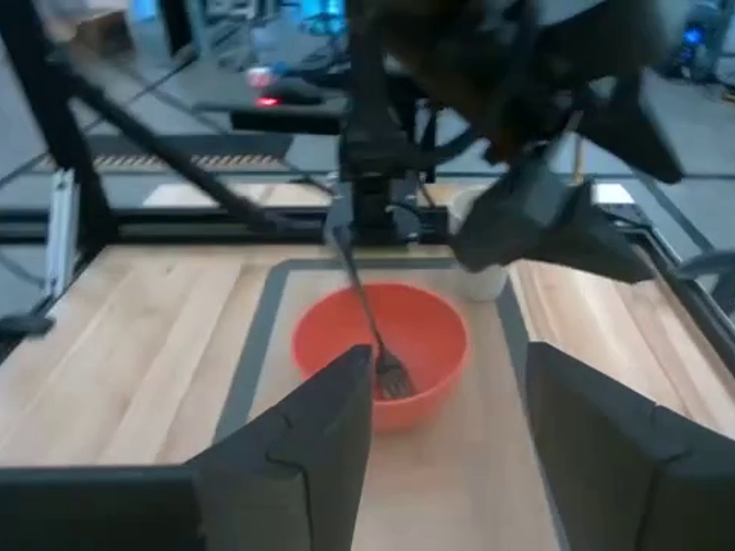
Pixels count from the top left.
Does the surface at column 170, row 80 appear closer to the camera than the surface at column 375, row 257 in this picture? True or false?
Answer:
false
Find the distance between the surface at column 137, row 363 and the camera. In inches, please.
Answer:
20.1
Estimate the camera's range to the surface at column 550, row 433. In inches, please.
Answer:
3.5
